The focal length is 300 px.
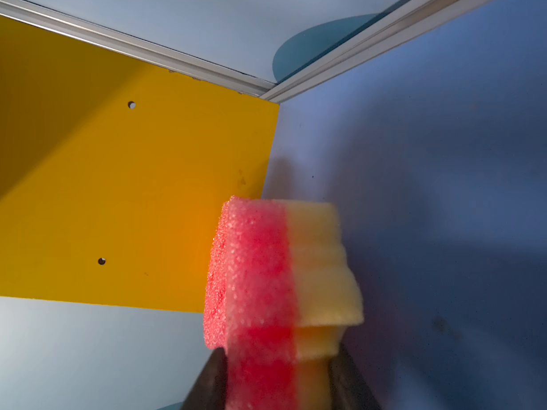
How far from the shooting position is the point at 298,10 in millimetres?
317

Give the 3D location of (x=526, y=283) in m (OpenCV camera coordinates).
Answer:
(0.059, 0.017, 0.071)

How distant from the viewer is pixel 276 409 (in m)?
0.079

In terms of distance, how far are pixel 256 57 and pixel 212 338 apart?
1.352 feet

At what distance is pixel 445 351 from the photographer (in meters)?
0.088

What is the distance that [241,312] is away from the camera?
0.082 metres

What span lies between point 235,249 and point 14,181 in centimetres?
23.7

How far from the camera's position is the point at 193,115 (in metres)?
0.264

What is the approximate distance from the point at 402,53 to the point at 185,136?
0.193m

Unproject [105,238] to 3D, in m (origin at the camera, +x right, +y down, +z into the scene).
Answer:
(-0.143, 0.026, 0.257)

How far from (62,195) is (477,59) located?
0.923 feet

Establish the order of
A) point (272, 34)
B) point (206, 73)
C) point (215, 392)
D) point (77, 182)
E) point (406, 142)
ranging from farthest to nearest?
point (206, 73), point (272, 34), point (77, 182), point (406, 142), point (215, 392)

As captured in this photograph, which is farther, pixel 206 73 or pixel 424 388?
pixel 206 73

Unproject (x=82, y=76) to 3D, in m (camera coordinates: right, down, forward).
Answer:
(-0.154, -0.098, 0.236)

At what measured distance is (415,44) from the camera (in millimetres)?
118

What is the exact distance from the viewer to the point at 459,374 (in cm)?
8.3

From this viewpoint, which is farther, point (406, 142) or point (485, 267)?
point (406, 142)

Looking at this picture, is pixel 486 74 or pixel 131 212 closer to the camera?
pixel 486 74

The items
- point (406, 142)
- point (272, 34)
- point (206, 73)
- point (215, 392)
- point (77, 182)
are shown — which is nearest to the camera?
point (215, 392)

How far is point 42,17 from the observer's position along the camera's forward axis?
0.484 m

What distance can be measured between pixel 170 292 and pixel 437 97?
0.258m

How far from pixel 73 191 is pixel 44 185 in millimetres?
21

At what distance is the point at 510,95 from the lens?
0.081 meters
